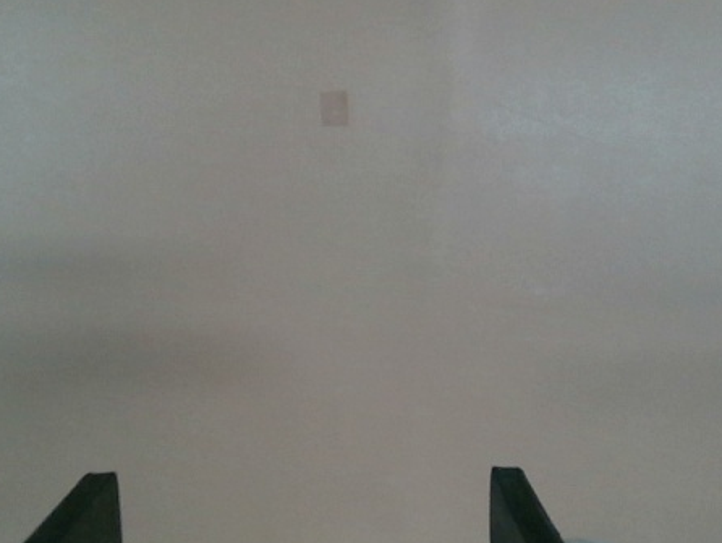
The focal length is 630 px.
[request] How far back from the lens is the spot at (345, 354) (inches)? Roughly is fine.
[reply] 23in
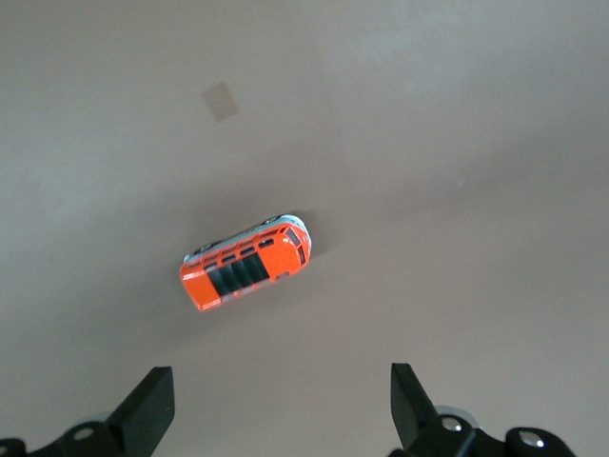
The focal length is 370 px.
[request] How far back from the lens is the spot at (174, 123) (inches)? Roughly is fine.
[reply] 13in
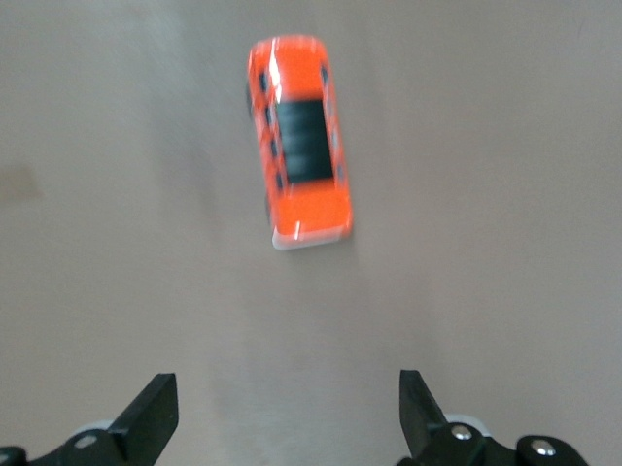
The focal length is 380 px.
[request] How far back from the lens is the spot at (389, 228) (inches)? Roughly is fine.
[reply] 11in
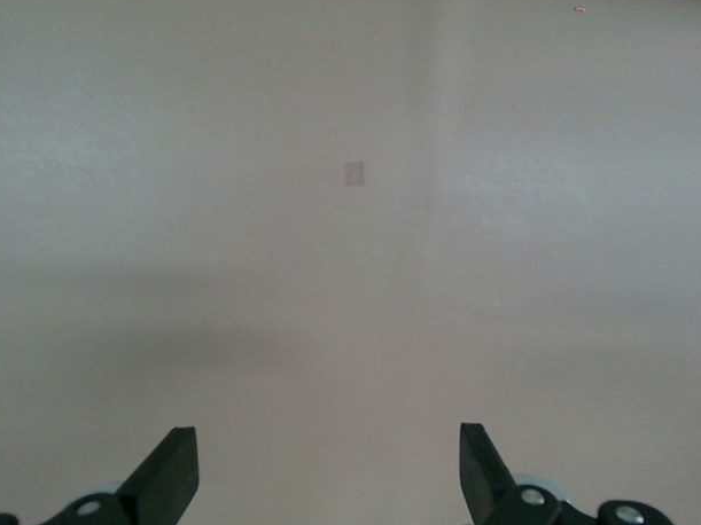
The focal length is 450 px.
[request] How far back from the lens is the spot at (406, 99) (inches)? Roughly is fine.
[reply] 21in
